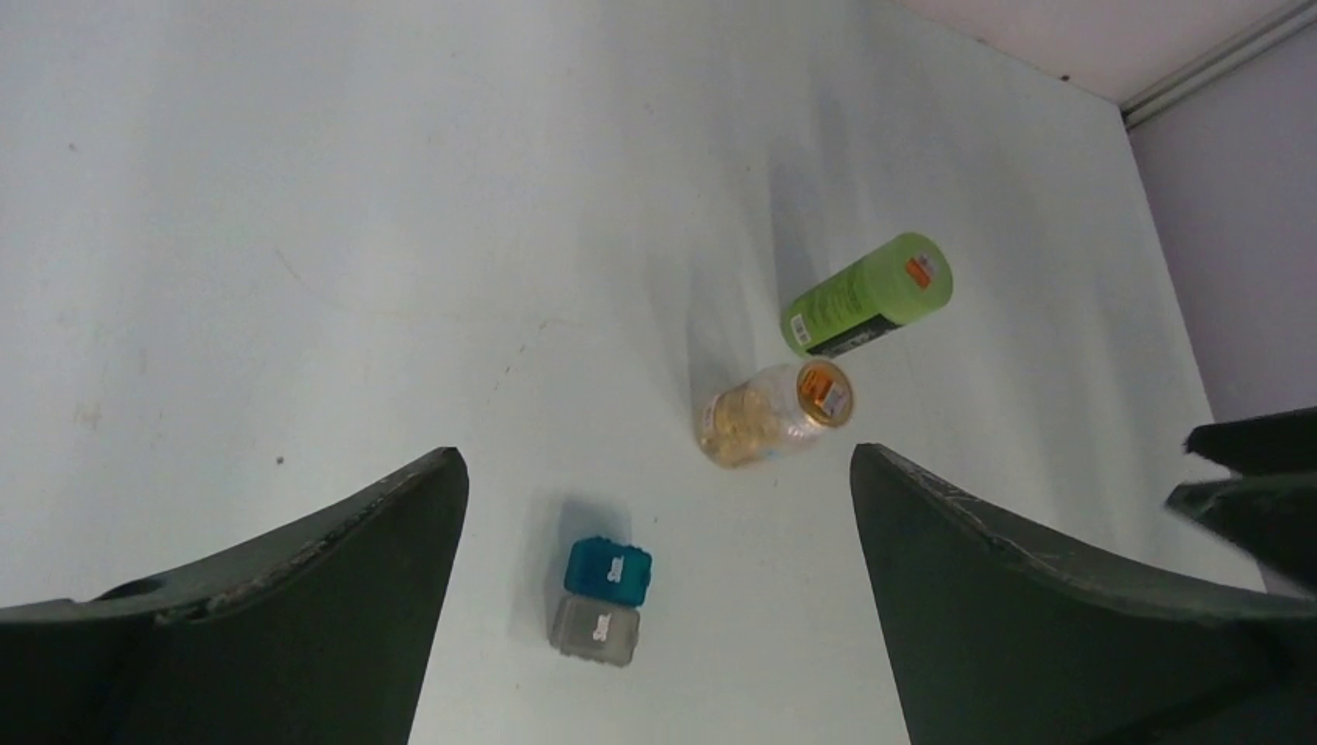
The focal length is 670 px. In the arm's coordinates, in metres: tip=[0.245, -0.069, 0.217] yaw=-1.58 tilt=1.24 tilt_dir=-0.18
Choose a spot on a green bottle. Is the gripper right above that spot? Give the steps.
Green bottle: at (893, 286)
Spot straight below the gripper: (471, 538)
Gap right in the picture: about 0.204 m
Gap up in the picture: about 0.139 m
Picture right, in the arm's axes = (cos(yaw), sin(yaw)) = (cos(-1.58), sin(-1.58)) = (-0.009, -1.000)
Picture up, in the arm's axes = (-sin(yaw), cos(yaw)) = (1.000, -0.009)
Move = gap right * picture right + gap up * picture up = 0.204 * (-0.009, -1.000) + 0.139 * (1.000, -0.009) = (0.137, -0.205) m
Target = tip + move = (0.245, -0.069) + (0.137, -0.205) = (0.382, -0.274) m
Length of the move = sqrt(0.137^2 + (-0.205)^2) = 0.247 m
Lined up (within 0.02 m)? 0.247 >= 0.02, so no
